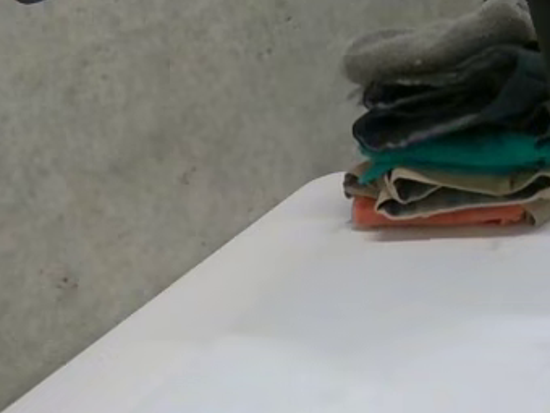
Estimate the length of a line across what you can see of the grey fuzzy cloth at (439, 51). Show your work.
Actual size ≈ 4.5 cm
Opposite edges: (431, 22), (445, 69)
Apparent size = √((445 − 431)² + (69 − 22)²) = 49 px
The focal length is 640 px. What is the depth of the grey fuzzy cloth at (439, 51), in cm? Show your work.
Depth = focal length × actual size ÷ apparent size = 640 × 4.5 ÷ 49 = 58.8 cm
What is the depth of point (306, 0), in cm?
103.9
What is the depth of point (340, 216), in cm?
78.7
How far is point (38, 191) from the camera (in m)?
0.677
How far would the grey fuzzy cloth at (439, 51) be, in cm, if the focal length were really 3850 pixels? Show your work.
Depth = focal length × actual size ÷ apparent size = 3850 × 4.5 ÷ 49 = 353.6 cm
